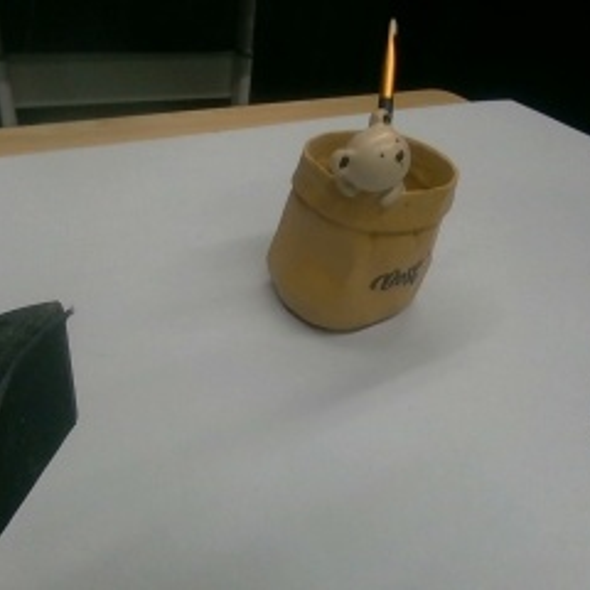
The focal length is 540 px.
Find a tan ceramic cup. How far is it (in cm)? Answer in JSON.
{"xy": [350, 249], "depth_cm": 23.7}
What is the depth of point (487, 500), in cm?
20.5
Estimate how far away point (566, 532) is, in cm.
19.8
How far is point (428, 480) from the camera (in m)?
0.209
